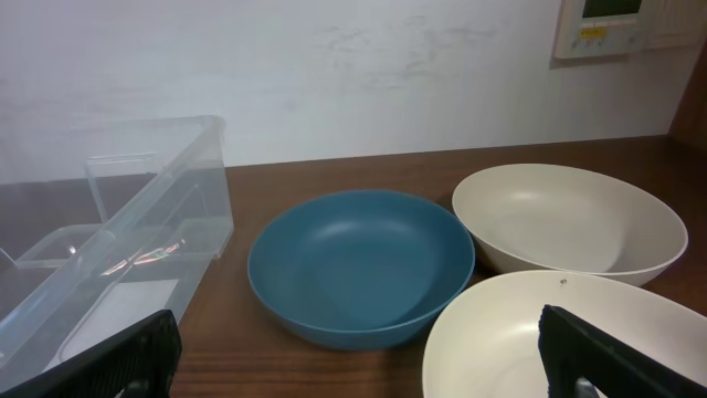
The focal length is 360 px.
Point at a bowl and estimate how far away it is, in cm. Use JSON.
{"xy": [361, 258], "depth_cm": 37.3}
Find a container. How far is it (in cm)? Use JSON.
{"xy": [116, 221], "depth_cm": 23.3}
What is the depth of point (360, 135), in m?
0.601
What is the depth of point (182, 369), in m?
0.281
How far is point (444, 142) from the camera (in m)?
0.608
